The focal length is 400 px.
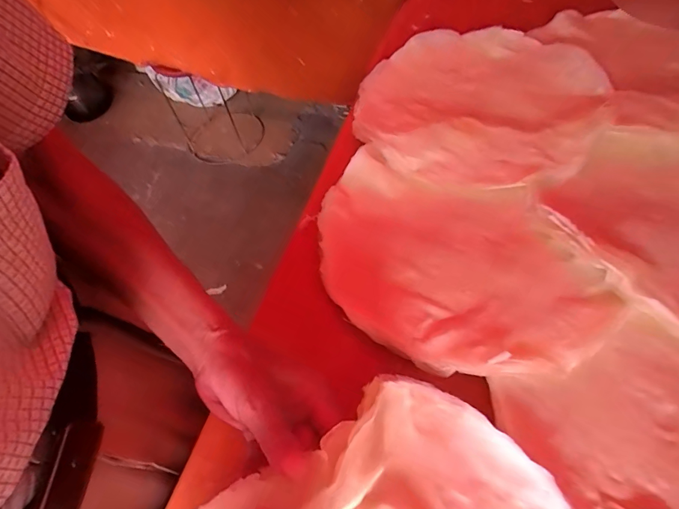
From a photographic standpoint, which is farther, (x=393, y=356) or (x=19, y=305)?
(x=393, y=356)

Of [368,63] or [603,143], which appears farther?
[368,63]

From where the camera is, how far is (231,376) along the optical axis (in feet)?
0.938

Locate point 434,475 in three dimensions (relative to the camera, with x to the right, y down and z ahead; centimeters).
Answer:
(8.2, 19.2, 34.6)

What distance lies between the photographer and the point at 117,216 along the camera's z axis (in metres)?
0.326

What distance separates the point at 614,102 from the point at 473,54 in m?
0.221

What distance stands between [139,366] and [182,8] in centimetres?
127.3

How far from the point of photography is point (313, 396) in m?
0.304

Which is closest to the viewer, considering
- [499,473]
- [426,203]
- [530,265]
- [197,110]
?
[499,473]

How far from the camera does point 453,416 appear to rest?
368 mm

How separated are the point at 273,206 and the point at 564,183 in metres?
1.168

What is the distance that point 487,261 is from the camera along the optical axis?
1.491ft

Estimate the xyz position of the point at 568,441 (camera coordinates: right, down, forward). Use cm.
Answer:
(20.3, 16.6, 35.3)

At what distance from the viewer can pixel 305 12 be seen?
3.600 feet

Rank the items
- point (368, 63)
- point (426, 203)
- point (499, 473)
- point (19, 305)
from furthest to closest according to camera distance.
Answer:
point (368, 63)
point (426, 203)
point (499, 473)
point (19, 305)

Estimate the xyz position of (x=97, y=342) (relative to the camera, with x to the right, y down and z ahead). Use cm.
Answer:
(-19.2, 7.0, 31.5)

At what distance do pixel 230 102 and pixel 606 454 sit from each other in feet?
5.718

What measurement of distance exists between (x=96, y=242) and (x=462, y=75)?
572 millimetres

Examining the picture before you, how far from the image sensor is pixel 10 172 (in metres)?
0.199

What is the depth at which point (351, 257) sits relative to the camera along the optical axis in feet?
1.530

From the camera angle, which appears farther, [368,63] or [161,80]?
[161,80]

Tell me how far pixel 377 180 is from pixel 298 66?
0.815 m

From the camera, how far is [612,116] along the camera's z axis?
539 millimetres
